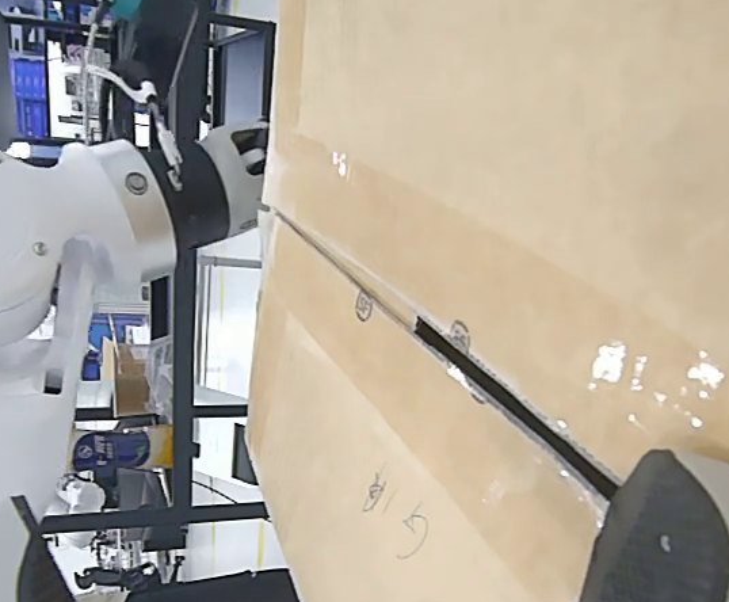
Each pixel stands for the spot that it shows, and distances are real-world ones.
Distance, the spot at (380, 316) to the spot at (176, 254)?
21 centimeters

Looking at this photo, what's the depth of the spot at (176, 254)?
37 centimeters

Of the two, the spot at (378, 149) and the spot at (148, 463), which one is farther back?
the spot at (148, 463)

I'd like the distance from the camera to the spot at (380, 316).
20 centimeters

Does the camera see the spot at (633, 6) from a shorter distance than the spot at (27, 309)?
yes

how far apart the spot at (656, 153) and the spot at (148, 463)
85 centimeters

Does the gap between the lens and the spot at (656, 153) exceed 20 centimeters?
no

